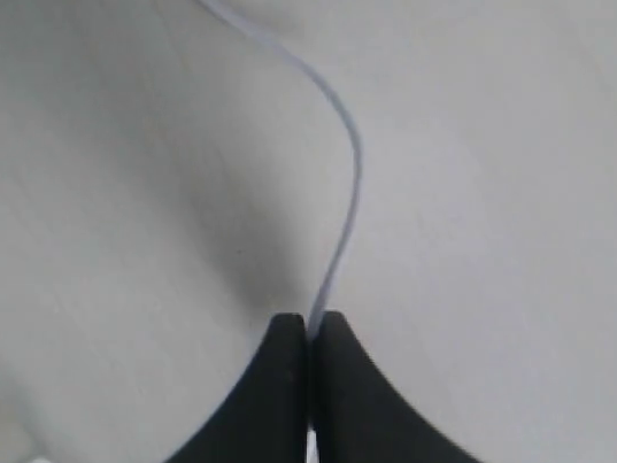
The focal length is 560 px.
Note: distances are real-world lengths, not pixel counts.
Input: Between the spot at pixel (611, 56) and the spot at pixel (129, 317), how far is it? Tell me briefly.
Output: Approximately 5.3 inches.
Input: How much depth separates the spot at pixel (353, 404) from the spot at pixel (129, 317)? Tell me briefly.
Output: Close to 2.2 inches.
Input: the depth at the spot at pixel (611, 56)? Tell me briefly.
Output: Roughly 5.5 inches.
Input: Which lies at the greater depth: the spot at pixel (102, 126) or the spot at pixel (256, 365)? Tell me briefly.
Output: The spot at pixel (102, 126), I'd say.
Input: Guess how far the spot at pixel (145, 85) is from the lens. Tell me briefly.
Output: It's 5.2 inches away.
